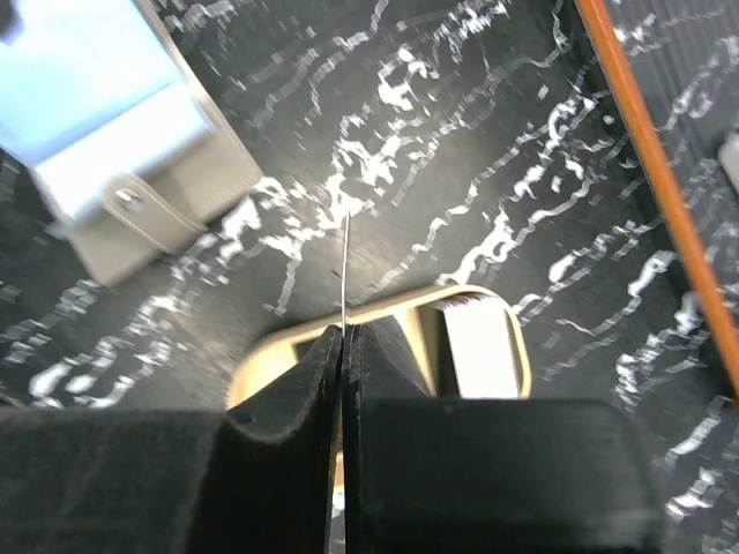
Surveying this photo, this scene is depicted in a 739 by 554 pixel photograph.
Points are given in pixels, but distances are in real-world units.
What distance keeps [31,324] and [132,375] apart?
67 millimetres

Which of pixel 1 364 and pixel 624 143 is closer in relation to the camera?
pixel 1 364

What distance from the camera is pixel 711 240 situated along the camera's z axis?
0.373m

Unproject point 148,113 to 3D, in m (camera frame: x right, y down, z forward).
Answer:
(-0.101, -0.076, 0.205)

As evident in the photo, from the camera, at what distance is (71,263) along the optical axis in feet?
0.924

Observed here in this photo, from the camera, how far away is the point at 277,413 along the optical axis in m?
0.074

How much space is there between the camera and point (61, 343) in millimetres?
284

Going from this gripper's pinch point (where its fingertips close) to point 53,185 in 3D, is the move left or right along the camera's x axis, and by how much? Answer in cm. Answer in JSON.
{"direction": "left", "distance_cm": 13.7}

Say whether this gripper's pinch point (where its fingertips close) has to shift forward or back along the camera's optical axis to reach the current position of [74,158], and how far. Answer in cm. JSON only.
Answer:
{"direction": "forward", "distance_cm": 5.5}

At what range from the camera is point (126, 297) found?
28.9 cm

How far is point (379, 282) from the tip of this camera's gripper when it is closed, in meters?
0.173

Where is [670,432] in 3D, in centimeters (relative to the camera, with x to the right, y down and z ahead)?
(25.3, 12.7, 37.9)

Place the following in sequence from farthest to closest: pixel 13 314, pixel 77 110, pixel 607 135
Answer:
pixel 607 135, pixel 13 314, pixel 77 110

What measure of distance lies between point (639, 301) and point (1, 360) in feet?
1.494

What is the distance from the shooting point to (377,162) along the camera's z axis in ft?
1.035

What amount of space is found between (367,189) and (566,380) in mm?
215

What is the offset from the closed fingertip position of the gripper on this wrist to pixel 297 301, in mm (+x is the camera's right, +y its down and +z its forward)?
(-42, -3, 162)

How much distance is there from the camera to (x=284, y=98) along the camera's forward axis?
0.300 metres

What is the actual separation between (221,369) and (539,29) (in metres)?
0.335

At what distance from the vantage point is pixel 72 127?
0.199 metres

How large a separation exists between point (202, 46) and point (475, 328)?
0.250m

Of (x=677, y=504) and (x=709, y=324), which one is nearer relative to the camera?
(x=677, y=504)

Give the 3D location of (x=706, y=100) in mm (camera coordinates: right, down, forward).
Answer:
(270, -145, 361)

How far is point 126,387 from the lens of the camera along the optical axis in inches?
11.54

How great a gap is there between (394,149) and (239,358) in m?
0.178

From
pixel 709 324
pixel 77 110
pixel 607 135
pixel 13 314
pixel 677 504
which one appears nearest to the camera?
pixel 677 504
